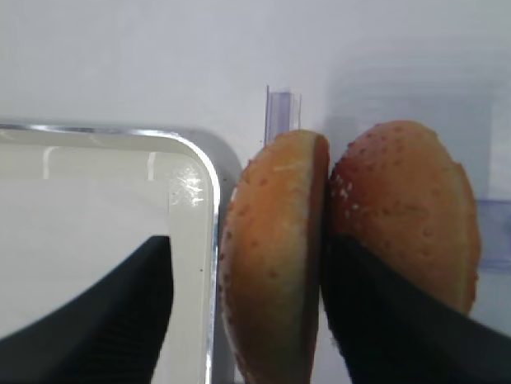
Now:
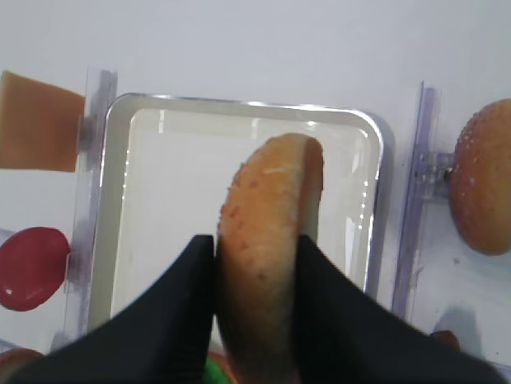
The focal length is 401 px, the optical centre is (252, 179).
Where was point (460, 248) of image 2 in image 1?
hidden
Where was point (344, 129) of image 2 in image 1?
[169, 157]
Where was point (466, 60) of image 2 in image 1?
[329, 50]
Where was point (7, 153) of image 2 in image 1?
out of view
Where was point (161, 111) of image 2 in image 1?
out of view
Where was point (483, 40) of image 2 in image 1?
[349, 18]
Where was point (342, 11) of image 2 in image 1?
out of view
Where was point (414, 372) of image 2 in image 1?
on the gripper
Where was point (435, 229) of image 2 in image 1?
hidden
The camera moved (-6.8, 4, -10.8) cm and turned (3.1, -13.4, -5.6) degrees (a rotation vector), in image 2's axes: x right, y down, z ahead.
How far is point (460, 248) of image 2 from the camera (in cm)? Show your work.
Match in image 1: hidden, so can't triangulate
Estimated depth ≈ 30.0 cm
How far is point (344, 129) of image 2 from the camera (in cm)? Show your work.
Match in image 1: (169, 157)
Lens distortion: small
Corrected for the turn = (169, 157) rotated by (-3.1, 13.4, 5.6) degrees = (265, 176)
Disparity in x = 265 − 344 = -79 px
Pixels from centre = 265 − 252 = 13 px
Depth = (focal length × move right − pixels from centre × move ahead) / disparity = (401 × (-6.8) − 13 × (-10.8)) / (-79) = (-2726.8 − (-140.4)) / (-79) = -2586.4 / (-79) = 32.7 cm
